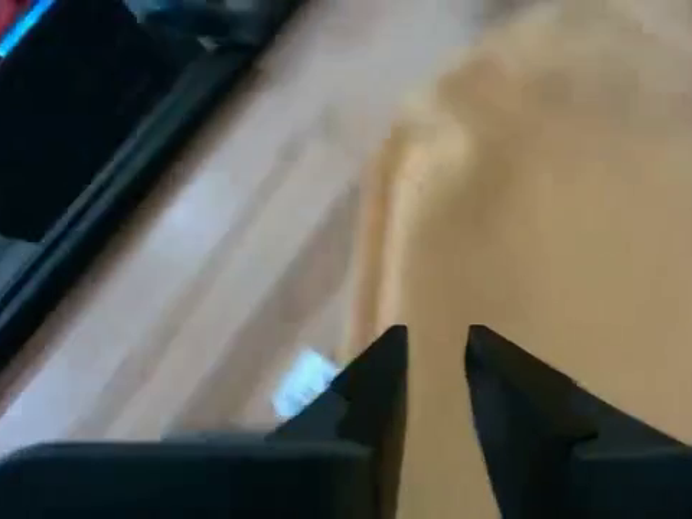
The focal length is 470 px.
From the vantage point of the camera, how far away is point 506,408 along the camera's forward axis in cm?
7.5

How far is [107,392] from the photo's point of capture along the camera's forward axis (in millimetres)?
263

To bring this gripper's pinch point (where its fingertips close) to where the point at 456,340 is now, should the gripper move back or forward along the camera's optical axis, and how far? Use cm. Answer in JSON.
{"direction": "forward", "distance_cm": 11.9}

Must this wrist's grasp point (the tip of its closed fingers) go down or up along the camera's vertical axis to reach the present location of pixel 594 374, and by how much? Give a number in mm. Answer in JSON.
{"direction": "down", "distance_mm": 35}

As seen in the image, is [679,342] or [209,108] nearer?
[679,342]

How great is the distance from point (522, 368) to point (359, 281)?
0.174 metres

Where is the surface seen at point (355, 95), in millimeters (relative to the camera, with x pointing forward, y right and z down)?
(287, 6, -100)

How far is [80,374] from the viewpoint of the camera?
26.9 centimetres

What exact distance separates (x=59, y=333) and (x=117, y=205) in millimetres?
79

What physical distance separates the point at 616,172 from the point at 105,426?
303 mm

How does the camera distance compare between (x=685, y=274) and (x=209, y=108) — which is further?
(x=209, y=108)

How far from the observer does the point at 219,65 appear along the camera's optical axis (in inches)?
11.89

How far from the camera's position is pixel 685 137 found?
235 mm

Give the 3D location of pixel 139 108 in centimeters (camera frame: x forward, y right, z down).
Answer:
(31.2, -13.1, -9.6)

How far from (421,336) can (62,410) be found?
0.647 ft

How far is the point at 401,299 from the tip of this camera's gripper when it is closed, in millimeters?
134

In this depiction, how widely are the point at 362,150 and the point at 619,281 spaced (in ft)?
0.514

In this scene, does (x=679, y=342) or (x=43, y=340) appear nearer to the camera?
(x=679, y=342)

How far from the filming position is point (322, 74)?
0.297m

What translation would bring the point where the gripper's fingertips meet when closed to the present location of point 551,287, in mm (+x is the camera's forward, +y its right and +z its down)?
(119, 83, -6)

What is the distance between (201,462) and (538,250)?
0.228 meters

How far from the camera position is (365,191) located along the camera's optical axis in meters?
0.266

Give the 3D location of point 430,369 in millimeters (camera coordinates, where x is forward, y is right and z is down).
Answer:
(224, 42, 54)

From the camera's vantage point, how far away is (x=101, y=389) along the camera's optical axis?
0.264 m

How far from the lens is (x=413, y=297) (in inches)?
9.44
